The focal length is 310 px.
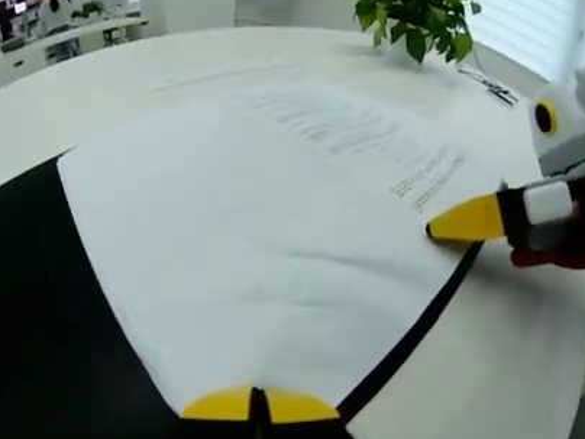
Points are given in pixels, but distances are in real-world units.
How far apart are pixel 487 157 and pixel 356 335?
34.9 centimetres

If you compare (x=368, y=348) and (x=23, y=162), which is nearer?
(x=368, y=348)

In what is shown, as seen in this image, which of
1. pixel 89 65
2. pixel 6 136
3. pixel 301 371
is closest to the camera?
pixel 301 371

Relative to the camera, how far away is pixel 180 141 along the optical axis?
0.256 meters

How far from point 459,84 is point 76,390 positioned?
100.9cm

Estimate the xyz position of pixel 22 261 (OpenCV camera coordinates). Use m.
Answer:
(-0.177, 0.023, 0.142)

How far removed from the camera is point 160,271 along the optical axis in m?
0.154

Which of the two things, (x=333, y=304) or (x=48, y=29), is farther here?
(x=48, y=29)

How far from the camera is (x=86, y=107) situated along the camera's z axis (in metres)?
0.330

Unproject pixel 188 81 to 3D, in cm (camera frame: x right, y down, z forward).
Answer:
(-14.8, -21.0, 40.7)

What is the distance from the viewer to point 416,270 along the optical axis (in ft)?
0.567

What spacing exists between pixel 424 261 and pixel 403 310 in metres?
0.043

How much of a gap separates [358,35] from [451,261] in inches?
55.19

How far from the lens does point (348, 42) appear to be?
36.49 inches

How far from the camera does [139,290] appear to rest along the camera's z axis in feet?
0.470

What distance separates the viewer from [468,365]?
5.35 inches

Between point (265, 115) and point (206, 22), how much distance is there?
2.826m

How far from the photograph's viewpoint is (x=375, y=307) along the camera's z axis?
5.95 inches

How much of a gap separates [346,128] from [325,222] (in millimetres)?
151

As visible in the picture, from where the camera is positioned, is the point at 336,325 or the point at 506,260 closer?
the point at 336,325

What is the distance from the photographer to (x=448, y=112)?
0.466m

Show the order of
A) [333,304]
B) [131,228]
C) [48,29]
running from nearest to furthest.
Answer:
1. [333,304]
2. [131,228]
3. [48,29]

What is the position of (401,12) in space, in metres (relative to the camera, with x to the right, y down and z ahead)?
(0.313, -0.568, 0.657)
